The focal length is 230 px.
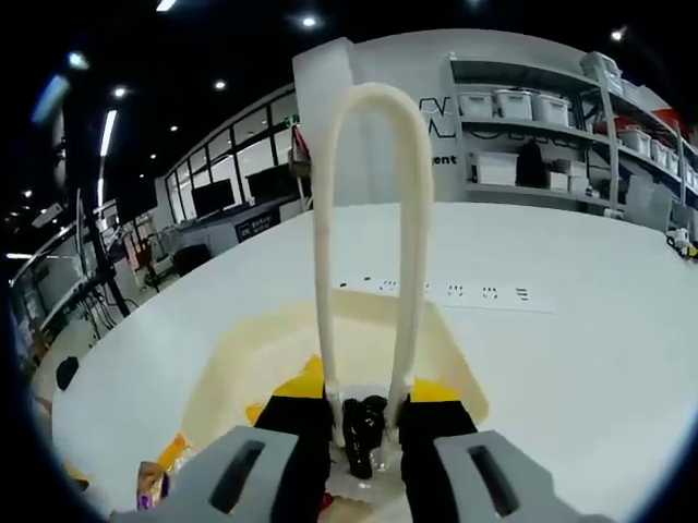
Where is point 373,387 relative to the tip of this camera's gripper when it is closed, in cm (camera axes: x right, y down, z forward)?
(-0.2, 2.8, 2.5)

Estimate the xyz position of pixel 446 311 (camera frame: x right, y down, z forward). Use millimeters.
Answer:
(91, 41, 231)

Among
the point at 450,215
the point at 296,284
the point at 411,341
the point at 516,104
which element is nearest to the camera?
the point at 411,341

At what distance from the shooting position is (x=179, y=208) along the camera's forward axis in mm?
4160

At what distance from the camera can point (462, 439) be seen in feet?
0.165

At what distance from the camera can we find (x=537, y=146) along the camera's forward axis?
4.644 feet

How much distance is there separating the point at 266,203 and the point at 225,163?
8.473 feet

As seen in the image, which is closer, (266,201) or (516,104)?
(516,104)

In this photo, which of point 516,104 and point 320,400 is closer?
point 320,400

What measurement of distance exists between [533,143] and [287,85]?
3226 mm

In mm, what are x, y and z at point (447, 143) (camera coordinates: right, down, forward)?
(868, -1298, 1930)

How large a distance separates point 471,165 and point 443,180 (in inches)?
16.49

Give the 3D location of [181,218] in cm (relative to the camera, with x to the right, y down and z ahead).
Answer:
(-437.6, -132.4, 425.0)

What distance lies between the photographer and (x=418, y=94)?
5.841 feet

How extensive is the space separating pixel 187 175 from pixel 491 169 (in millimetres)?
5760

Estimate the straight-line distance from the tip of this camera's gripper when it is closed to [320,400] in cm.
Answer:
5.7

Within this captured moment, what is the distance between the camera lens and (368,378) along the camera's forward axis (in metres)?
0.163

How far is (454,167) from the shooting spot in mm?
2022

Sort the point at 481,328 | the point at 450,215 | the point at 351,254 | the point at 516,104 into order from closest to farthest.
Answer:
the point at 481,328 < the point at 351,254 < the point at 450,215 < the point at 516,104

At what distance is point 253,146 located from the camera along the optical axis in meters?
3.103

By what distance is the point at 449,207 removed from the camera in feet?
2.212

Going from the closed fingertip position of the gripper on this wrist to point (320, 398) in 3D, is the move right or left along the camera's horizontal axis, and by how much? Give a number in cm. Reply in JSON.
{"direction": "left", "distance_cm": 2.7}

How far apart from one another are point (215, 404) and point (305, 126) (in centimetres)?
261.5

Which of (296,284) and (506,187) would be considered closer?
(296,284)

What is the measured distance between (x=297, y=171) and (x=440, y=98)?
1686 millimetres

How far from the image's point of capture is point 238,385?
0.159 metres

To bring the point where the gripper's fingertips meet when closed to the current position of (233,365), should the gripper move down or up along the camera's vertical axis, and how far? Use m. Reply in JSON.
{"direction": "down", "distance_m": 0.028}
